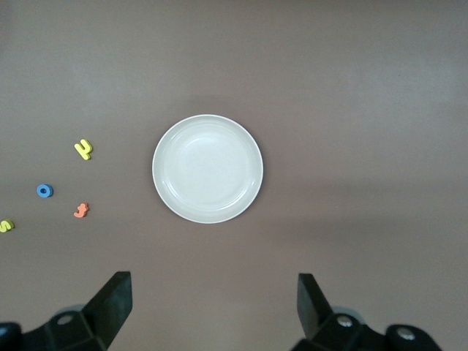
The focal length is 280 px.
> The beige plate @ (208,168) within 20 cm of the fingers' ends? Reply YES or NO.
NO.
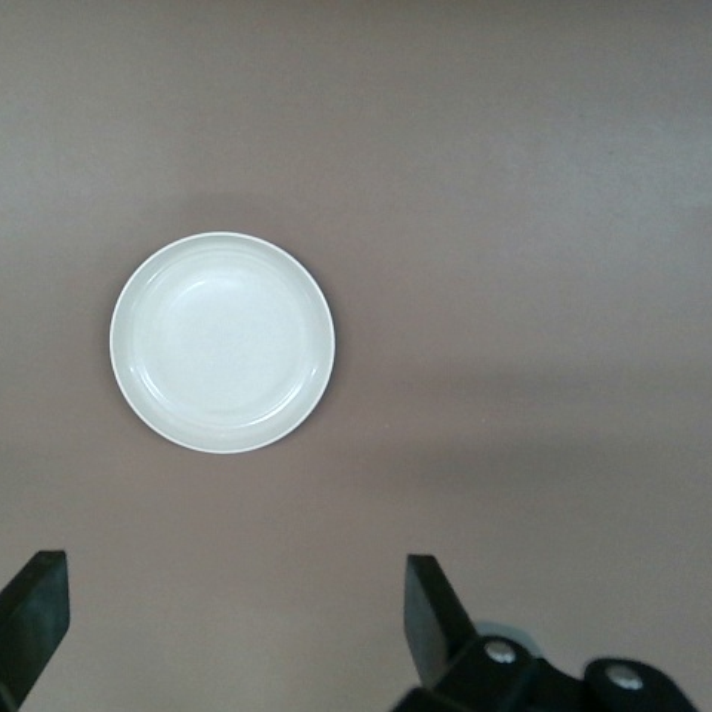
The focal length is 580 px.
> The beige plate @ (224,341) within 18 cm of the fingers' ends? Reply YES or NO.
NO.
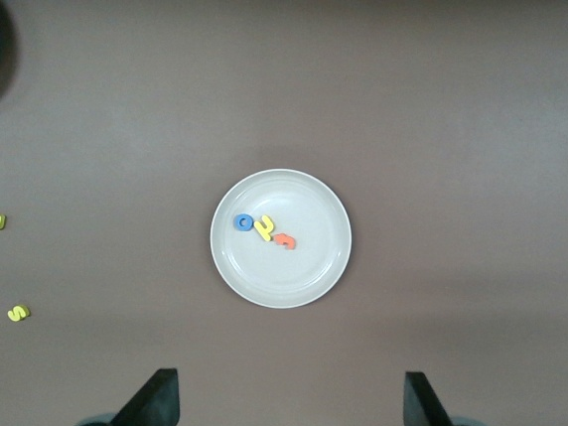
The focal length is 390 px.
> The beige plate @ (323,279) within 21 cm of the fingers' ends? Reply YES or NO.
NO.
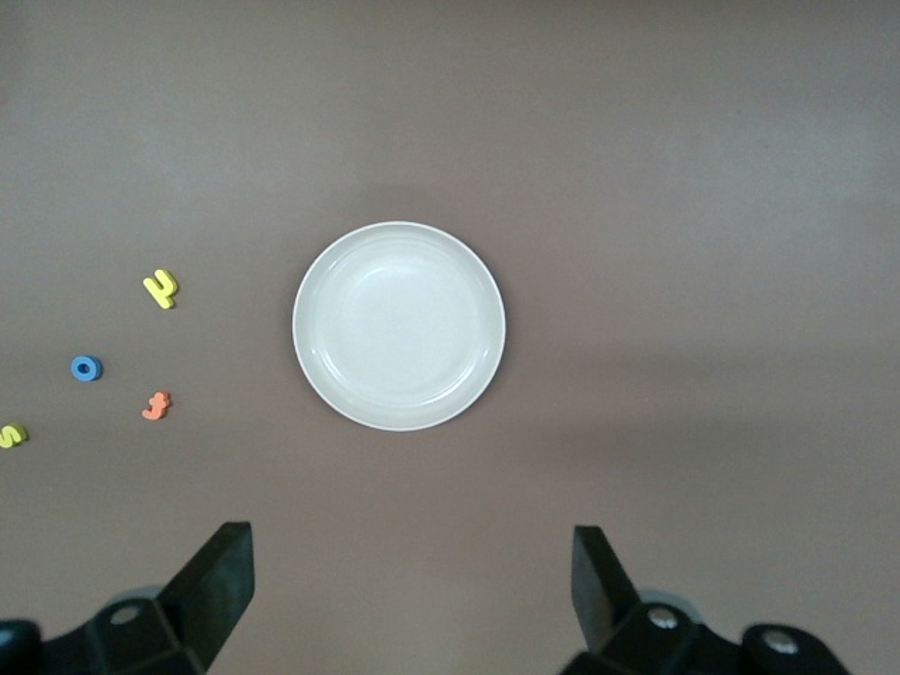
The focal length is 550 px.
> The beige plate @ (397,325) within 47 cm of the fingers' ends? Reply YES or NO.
YES.
